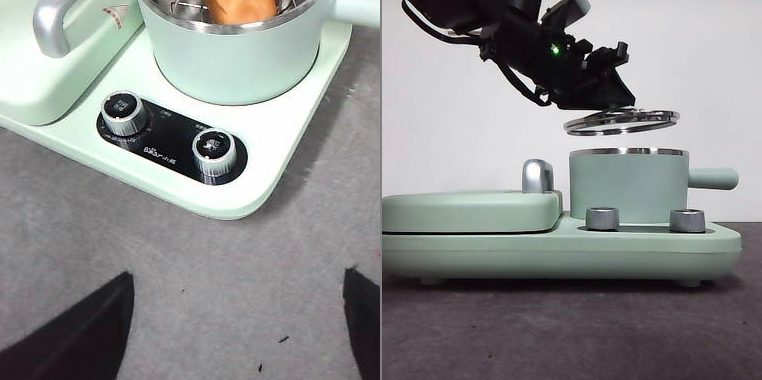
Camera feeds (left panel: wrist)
From the end effector fingertips to the steamer at 239,50 it is 241 mm.
